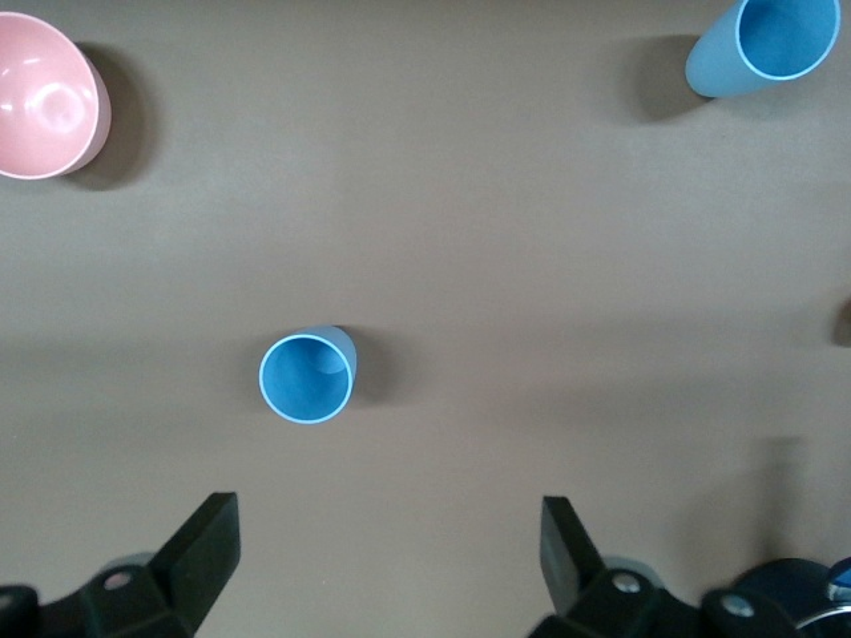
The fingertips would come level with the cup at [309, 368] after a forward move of 0.35 meters.
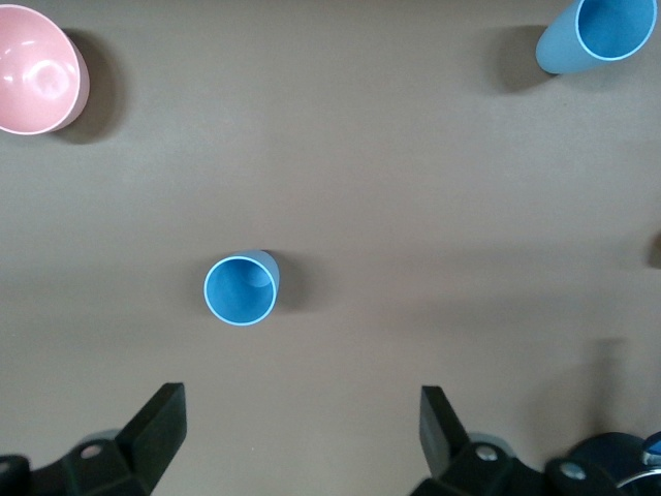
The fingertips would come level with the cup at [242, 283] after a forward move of 0.35 meters.
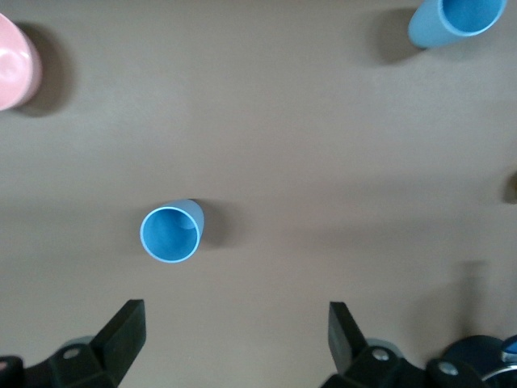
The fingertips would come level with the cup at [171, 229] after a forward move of 0.33 meters.
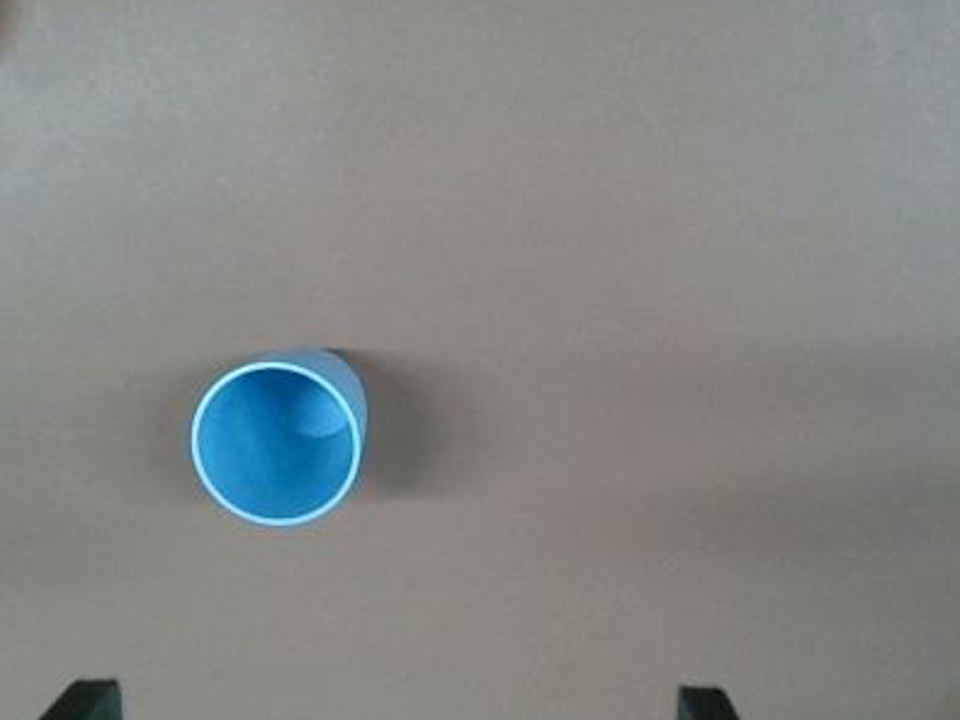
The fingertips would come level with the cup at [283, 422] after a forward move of 0.36 meters.
